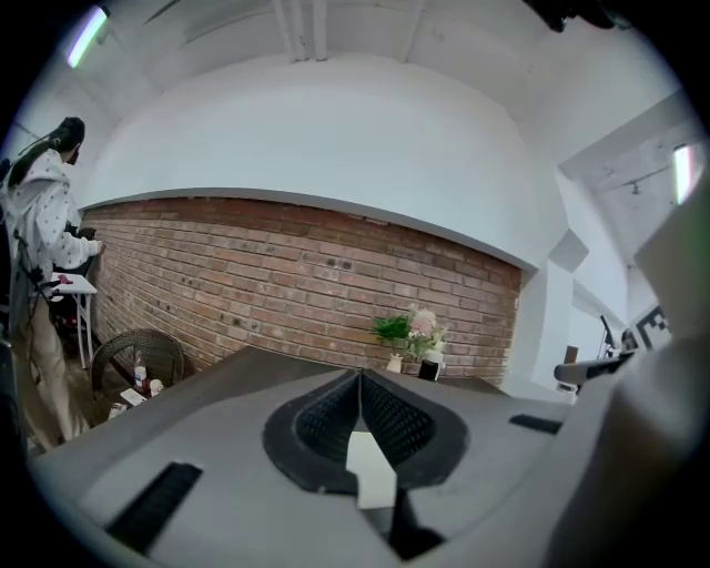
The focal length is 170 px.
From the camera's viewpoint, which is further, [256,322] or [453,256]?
[453,256]

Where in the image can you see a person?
(39,277)

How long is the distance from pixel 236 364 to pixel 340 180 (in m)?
0.793

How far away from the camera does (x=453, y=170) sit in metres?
0.649

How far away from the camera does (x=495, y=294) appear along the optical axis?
2.573ft

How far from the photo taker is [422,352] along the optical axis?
0.530 m

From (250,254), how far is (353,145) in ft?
2.234

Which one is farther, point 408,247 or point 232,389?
point 408,247

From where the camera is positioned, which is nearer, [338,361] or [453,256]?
[338,361]

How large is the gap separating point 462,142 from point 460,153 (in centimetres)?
10.8

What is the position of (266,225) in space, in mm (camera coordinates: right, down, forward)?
(-430, -276, 707)

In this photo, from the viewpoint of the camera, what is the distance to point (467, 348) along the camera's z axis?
0.750 m

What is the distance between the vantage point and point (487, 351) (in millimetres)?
760

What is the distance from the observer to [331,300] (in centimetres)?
71.1

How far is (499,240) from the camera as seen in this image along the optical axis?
65.2cm

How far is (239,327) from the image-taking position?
0.665 m

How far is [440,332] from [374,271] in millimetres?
372

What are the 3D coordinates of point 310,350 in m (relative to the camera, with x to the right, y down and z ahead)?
(-0.210, 0.289, 0.688)
